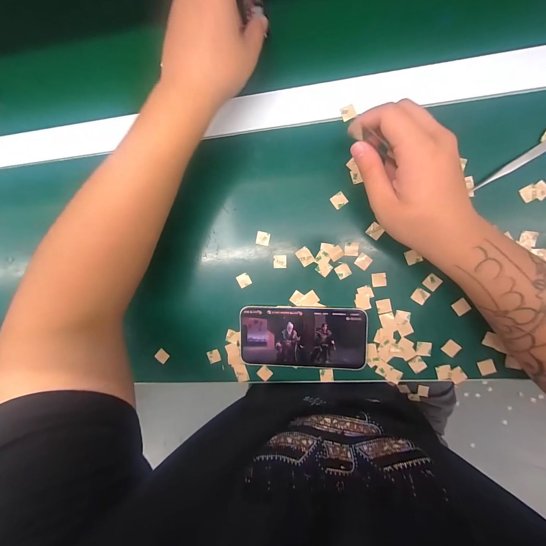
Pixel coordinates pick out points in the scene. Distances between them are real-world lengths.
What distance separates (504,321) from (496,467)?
3.984 ft

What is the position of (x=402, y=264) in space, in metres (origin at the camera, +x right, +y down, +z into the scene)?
(0.144, -0.009, 0.277)

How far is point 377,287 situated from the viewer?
282 millimetres

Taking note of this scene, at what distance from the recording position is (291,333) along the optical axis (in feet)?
0.948

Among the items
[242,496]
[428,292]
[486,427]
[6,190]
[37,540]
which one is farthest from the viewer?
[486,427]

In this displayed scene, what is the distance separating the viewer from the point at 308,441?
24.3 centimetres

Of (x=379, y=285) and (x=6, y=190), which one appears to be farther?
(x=6, y=190)

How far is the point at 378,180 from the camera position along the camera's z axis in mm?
214

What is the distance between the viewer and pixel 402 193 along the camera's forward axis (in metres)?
0.202

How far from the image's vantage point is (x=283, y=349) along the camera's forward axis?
0.292 m

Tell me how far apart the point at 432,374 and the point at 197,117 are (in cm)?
35.9

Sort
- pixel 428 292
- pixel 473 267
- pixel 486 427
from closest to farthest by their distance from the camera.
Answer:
pixel 473 267 → pixel 428 292 → pixel 486 427

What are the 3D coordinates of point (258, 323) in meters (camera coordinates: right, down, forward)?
(-0.018, 0.059, 0.292)

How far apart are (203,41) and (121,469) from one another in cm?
33.2

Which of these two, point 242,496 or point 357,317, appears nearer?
point 242,496

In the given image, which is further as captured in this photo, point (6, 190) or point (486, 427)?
point (486, 427)

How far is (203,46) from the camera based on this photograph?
0.202 m

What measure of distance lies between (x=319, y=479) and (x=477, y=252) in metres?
0.233

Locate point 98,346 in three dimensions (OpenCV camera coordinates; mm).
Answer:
(-148, 63, 212)

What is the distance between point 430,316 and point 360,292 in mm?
82

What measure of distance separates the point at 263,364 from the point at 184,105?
277mm

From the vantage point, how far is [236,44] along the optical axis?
0.217 meters

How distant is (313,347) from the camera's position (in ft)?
0.943
